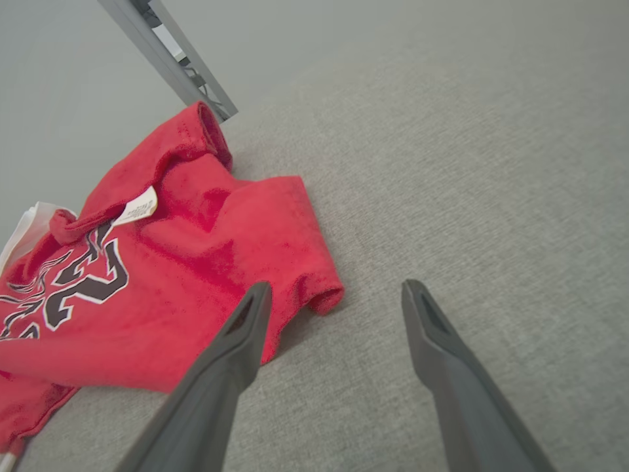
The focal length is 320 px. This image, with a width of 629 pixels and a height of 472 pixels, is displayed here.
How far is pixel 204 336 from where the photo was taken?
149 mm

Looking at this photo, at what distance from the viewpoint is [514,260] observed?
11.2cm

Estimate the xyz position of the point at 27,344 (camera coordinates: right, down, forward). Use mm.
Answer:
(-163, 61, 182)

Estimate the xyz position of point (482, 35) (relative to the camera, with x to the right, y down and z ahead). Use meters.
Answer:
(0.116, -0.138, 0.224)

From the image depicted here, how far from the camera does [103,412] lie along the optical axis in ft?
0.51

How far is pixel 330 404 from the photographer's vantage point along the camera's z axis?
0.11m

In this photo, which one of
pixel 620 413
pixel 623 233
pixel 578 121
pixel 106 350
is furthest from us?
pixel 106 350

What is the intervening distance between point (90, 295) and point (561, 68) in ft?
1.01

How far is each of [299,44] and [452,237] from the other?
58.2 cm

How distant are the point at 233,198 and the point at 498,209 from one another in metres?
0.13

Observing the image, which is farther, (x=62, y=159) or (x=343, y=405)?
(x=62, y=159)

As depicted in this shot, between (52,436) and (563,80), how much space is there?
322 mm

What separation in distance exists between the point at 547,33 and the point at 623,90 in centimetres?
7.9

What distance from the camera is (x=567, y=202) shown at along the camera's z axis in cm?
11.7

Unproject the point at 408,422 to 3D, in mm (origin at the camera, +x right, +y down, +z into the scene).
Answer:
(29, 59, 95)

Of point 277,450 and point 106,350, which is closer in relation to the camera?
point 277,450

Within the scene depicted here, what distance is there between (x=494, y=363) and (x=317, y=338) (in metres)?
0.06

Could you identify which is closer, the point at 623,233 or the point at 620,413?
the point at 620,413

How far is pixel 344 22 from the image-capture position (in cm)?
58.8

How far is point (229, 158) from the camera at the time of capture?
0.783 ft

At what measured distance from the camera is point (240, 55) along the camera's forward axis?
1.935ft

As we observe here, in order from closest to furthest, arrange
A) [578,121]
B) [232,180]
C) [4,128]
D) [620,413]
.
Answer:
1. [620,413]
2. [578,121]
3. [232,180]
4. [4,128]

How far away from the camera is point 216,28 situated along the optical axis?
558mm
